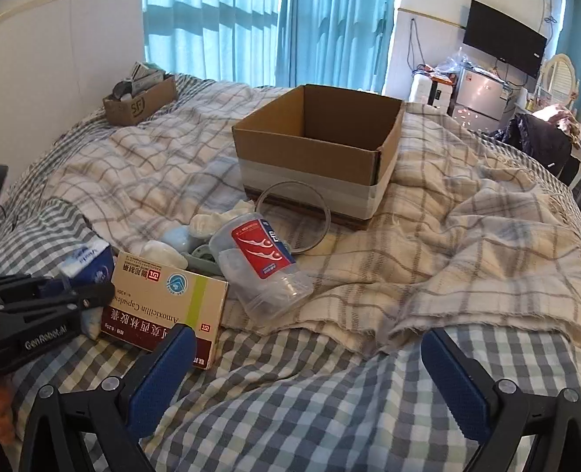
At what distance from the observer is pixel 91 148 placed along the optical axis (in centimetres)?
42.0

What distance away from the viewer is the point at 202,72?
1.214 meters

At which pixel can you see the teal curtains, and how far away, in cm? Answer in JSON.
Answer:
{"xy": [267, 21], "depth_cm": 161.1}

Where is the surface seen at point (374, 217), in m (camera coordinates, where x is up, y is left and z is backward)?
(0.025, -0.109, -0.342)

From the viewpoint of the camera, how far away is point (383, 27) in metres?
1.683

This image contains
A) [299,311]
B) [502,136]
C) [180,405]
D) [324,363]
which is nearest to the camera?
[180,405]

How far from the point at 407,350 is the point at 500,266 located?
14.0 centimetres

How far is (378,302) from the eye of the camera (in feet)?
0.815

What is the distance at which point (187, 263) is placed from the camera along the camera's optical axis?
0.906 feet

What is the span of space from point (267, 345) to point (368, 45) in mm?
2482

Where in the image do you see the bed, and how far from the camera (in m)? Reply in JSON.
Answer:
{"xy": [311, 415], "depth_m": 0.131}

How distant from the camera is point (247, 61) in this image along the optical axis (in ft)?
5.290

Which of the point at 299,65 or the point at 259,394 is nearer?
the point at 259,394

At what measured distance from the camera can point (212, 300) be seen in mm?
207

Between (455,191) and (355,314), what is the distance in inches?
11.36

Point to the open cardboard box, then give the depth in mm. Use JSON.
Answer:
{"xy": [317, 152], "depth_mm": 280}

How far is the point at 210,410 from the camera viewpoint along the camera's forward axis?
15.1 centimetres

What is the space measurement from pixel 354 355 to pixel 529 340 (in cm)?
14.7

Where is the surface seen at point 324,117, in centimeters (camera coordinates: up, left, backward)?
(22.1, -6.0, -46.8)

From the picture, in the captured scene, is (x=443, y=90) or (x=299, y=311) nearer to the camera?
(x=299, y=311)
